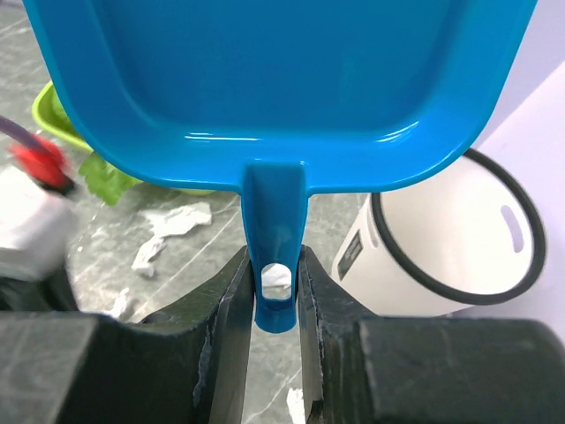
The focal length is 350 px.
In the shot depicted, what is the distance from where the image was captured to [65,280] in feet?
0.847

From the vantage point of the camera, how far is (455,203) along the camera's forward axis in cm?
46.6

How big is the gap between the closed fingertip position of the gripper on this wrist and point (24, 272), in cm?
15.3

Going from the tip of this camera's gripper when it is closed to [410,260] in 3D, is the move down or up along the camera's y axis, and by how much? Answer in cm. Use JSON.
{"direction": "down", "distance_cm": 3.0}

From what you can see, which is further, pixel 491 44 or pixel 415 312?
pixel 415 312

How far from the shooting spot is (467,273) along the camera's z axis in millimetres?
438

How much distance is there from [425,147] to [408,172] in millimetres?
12

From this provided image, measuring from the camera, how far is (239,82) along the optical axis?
0.108m

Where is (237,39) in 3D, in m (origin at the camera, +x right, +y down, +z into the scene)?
(-0.015, -0.050, 0.100)

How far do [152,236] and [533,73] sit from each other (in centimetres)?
69.0

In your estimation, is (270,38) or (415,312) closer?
(270,38)

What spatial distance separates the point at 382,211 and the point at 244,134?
262mm

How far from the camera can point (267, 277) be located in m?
0.126

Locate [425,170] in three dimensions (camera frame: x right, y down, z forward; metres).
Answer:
(0.041, -0.012, 0.104)

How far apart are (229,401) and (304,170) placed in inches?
2.61

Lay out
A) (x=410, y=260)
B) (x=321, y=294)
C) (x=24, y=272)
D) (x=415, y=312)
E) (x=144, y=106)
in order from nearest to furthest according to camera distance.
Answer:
(x=321, y=294) < (x=144, y=106) < (x=24, y=272) < (x=410, y=260) < (x=415, y=312)

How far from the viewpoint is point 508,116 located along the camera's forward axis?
2.137 feet

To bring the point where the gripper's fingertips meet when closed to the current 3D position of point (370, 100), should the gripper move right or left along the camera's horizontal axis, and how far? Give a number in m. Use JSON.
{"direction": "right", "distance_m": 0.032}

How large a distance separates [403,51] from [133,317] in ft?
1.692

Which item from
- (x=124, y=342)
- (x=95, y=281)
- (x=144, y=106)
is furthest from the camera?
(x=95, y=281)

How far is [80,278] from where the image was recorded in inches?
20.31

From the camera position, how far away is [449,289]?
1.096ft

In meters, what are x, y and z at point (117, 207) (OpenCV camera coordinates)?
(-0.286, -0.005, 0.578)

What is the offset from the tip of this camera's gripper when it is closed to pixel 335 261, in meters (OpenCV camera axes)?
(0.078, 0.063, 0.402)

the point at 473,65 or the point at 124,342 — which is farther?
the point at 473,65

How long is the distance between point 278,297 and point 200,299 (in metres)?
0.048

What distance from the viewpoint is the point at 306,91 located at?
11.1 centimetres
